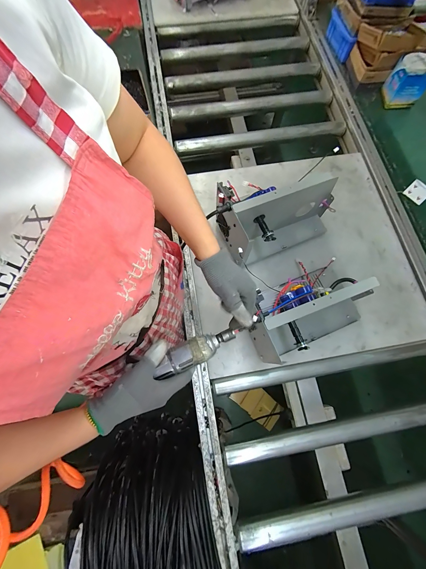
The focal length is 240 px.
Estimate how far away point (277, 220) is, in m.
0.535
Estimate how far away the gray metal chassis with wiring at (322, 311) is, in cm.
52.3
